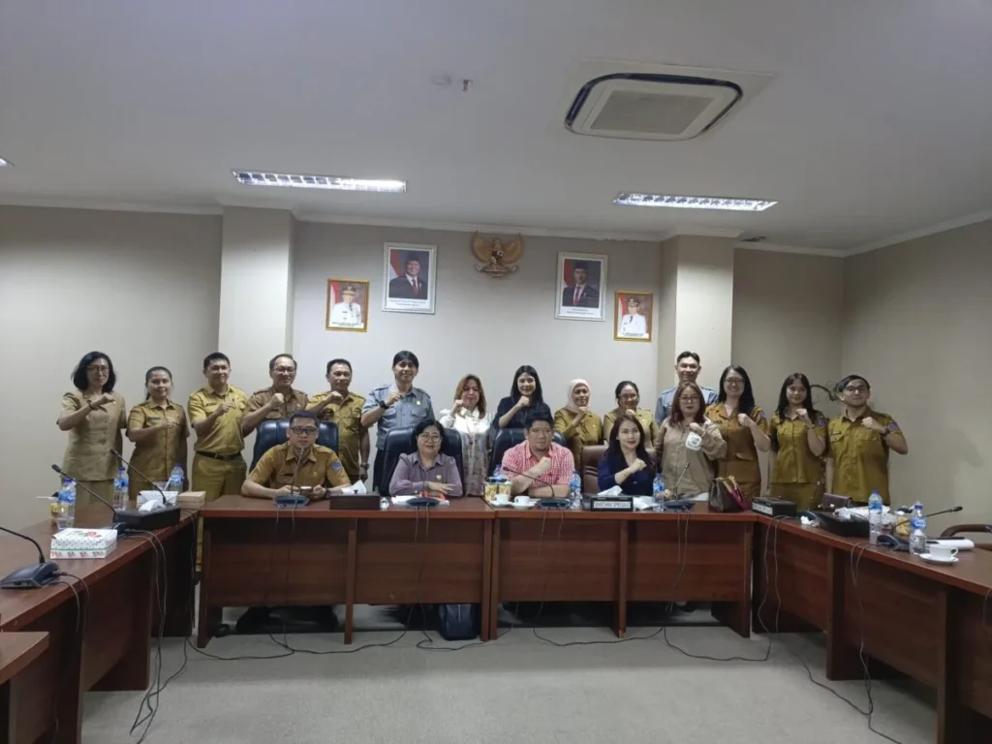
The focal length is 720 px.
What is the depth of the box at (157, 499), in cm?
401.2
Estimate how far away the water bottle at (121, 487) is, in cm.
388.4
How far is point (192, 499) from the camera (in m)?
4.077
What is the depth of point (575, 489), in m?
4.358
